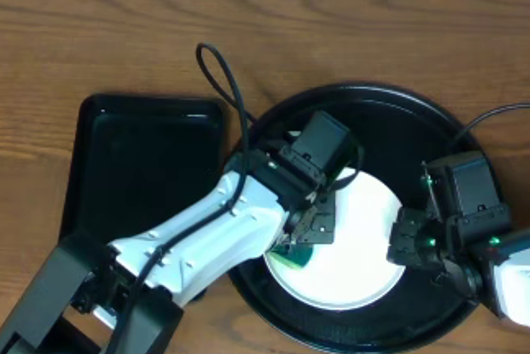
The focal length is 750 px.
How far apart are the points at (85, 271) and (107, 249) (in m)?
0.022
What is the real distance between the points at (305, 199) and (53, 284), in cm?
24.2
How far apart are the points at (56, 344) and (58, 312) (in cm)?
2.7
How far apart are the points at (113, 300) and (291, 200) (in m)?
0.190
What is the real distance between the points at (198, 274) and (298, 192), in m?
0.154
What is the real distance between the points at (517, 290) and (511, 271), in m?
0.017
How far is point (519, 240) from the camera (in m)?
0.664
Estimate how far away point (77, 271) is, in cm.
47.1
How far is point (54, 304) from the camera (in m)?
0.474
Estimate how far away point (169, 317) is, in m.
0.460
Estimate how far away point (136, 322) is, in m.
0.459
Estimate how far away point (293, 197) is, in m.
0.632
